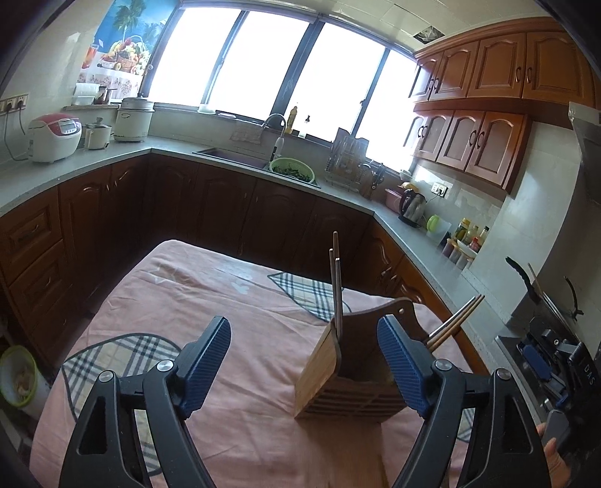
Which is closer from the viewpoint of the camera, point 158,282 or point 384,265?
point 158,282

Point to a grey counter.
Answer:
[413, 240]

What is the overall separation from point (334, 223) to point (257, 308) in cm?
104.5

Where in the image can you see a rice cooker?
(55,137)

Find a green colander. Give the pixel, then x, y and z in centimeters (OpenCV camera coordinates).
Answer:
(292, 169), at (-8.3, -60.4, 151.6)

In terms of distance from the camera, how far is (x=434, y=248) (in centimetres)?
113.0

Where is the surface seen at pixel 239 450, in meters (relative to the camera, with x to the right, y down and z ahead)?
(-0.073, 0.220, 0.186)

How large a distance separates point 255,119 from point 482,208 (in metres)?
1.79

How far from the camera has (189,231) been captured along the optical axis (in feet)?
4.36

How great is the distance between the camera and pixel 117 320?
0.26 metres

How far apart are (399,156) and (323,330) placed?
1984 millimetres

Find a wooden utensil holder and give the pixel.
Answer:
(334, 379)

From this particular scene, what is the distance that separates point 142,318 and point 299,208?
1121mm

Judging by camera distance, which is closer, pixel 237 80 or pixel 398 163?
pixel 237 80

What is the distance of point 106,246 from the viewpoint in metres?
0.90

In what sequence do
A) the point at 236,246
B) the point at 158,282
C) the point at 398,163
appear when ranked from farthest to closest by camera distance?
the point at 398,163
the point at 236,246
the point at 158,282

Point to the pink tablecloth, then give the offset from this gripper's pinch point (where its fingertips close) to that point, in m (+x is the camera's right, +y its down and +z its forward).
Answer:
[210, 300], offset (-0.164, 0.042, 0.248)

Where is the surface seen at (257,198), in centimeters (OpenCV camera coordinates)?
(-26.5, -33.6, 126.8)

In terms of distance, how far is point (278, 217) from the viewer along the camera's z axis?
4.385 feet

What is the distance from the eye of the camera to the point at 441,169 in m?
1.45

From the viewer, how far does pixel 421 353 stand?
0.262 ft

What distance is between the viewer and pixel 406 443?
24.1 cm
